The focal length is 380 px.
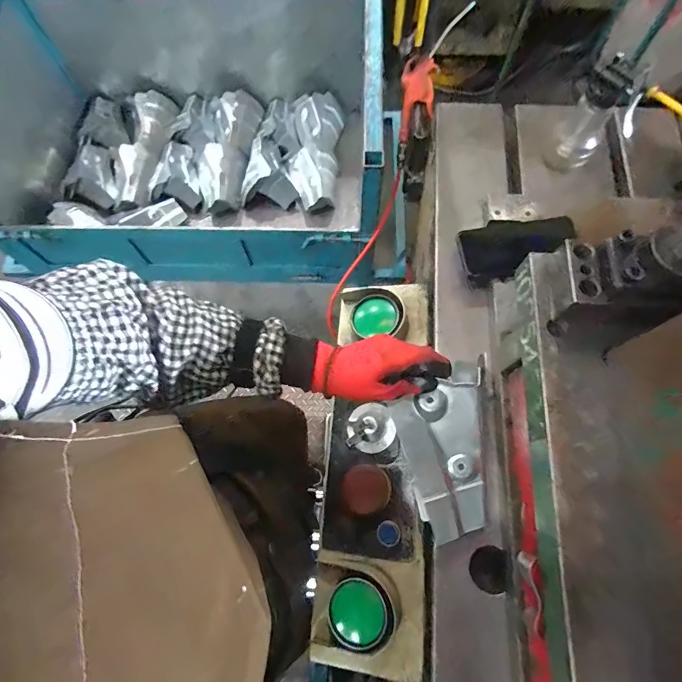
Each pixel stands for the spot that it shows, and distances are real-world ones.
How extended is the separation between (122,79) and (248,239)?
83.4cm

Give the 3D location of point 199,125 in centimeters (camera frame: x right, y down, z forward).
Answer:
(-44.7, -67.9, 120.9)

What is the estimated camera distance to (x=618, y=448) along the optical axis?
337 mm

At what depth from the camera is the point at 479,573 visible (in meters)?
0.469

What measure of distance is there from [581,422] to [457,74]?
248.2 cm

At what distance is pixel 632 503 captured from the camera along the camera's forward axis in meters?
0.316

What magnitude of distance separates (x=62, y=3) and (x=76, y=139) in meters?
0.321

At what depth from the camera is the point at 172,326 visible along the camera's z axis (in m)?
0.341

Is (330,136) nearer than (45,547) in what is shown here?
No

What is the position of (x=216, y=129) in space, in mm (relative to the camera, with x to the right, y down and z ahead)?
(-398, -673, 1222)

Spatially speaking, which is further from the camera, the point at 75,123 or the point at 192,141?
the point at 75,123

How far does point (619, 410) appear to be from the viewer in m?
0.345

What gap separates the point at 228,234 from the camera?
3.079ft

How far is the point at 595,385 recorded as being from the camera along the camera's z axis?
1.193 feet

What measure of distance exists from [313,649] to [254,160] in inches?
46.31

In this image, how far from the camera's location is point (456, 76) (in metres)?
2.225

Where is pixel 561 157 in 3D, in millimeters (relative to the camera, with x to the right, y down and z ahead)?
(367, -305, 645)

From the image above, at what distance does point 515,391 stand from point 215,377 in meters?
0.345

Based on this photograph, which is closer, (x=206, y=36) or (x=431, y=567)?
(x=431, y=567)

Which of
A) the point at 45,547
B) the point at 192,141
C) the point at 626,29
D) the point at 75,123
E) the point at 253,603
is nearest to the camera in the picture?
the point at 45,547

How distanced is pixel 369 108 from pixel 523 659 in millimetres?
902

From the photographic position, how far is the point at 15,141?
107.5 cm

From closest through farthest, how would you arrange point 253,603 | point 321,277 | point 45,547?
point 45,547 → point 253,603 → point 321,277
